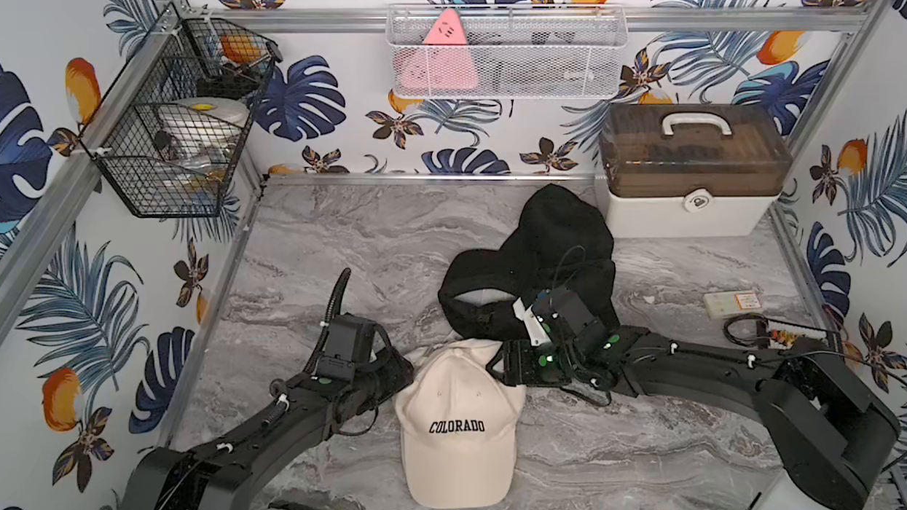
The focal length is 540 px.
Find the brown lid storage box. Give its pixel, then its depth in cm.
(720, 170), 104.5 cm
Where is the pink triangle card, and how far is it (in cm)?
(444, 60), 89.1 cm
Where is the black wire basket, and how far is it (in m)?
(169, 143), 0.858 m
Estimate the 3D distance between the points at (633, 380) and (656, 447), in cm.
30.1
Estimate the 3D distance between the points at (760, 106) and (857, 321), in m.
0.450
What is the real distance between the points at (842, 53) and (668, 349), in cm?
74.7
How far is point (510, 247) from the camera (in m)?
1.107
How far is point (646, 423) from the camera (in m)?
0.890
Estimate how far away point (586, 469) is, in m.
0.847
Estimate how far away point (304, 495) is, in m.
0.819
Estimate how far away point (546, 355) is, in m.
0.776
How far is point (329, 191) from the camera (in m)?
1.213
